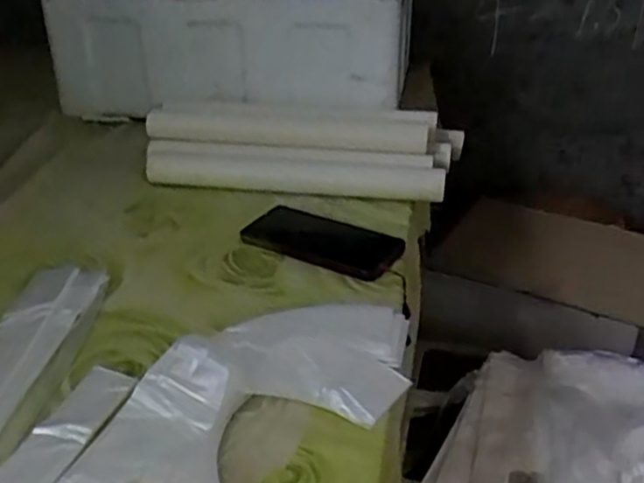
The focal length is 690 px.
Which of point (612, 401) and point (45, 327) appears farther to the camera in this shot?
point (612, 401)

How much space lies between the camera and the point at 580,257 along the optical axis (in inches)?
53.10

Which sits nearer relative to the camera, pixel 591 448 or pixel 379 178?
pixel 379 178

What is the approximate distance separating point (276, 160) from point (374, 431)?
0.41 metres

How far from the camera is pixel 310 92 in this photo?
94.8 centimetres

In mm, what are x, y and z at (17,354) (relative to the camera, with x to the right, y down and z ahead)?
(-249, 92, 561)

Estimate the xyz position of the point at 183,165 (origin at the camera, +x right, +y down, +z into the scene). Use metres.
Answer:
(-0.164, -0.089, 0.813)

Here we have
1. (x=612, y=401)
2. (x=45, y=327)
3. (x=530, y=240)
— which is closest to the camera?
(x=45, y=327)

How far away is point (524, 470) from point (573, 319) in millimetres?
320

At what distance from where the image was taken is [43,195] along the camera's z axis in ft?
2.65

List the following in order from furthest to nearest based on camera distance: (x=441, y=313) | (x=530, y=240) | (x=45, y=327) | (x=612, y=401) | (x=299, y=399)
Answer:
(x=530, y=240)
(x=441, y=313)
(x=612, y=401)
(x=45, y=327)
(x=299, y=399)

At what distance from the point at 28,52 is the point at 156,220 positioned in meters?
0.42

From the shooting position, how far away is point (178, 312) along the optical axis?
63.2 centimetres

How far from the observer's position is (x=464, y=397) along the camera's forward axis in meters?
1.05

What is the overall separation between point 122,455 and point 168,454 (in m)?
0.03

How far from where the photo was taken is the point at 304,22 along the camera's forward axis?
34.03 inches

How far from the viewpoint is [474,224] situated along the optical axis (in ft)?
4.29

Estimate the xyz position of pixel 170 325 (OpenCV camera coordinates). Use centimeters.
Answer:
(-13.5, 7.4, 61.2)

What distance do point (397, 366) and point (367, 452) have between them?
95 mm

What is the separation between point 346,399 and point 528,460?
21.59 inches

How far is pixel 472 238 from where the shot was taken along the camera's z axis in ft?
4.33

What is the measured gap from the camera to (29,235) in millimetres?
729

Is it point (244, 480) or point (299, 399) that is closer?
point (244, 480)
